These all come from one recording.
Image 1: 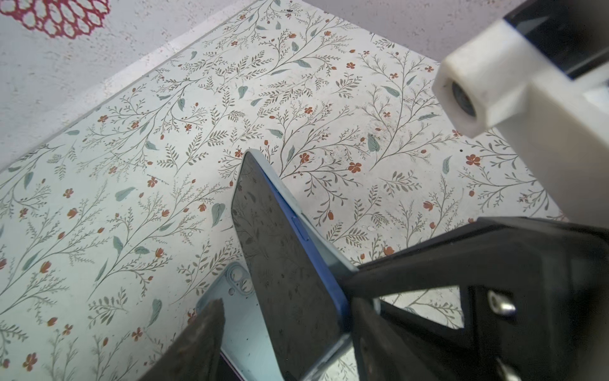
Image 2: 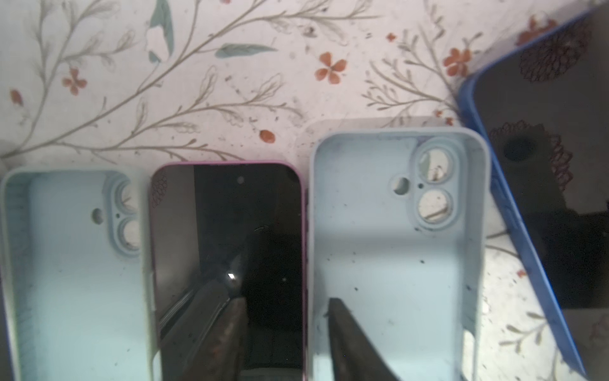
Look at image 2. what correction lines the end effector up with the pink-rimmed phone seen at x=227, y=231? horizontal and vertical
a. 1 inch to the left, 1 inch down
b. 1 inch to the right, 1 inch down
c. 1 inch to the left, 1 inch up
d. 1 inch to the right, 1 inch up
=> c.
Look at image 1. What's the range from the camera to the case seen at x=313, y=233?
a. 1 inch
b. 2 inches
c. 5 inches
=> c.
